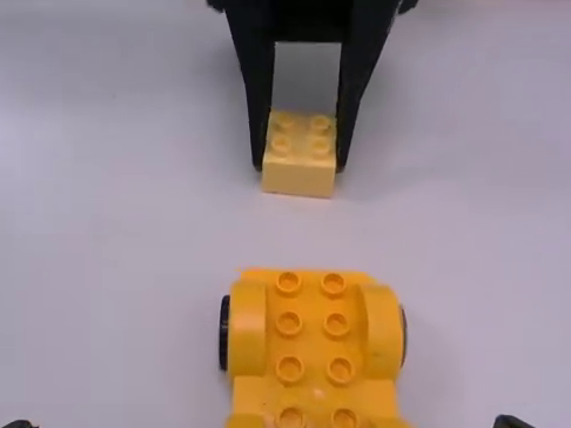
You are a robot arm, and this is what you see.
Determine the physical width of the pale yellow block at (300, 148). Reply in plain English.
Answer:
Best guess: 1.2 inches.
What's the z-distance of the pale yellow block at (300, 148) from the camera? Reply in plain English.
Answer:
The camera is 8.1 inches from the pale yellow block at (300, 148).
